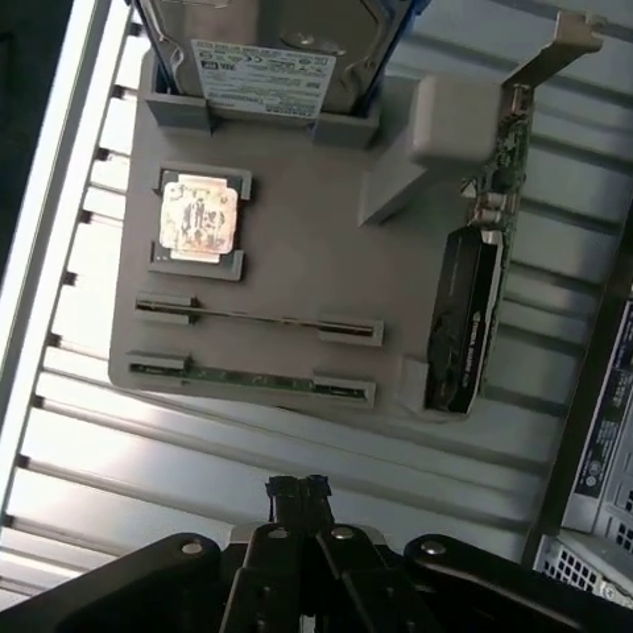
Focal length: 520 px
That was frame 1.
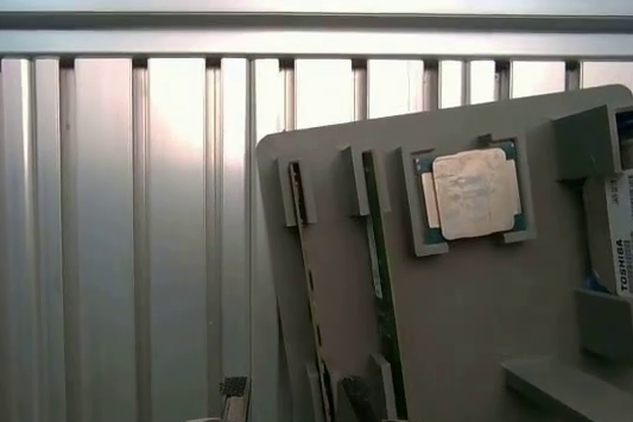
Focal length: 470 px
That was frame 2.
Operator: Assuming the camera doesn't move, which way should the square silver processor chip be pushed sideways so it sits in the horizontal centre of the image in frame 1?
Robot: right
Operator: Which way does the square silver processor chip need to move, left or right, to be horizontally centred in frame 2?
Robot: left
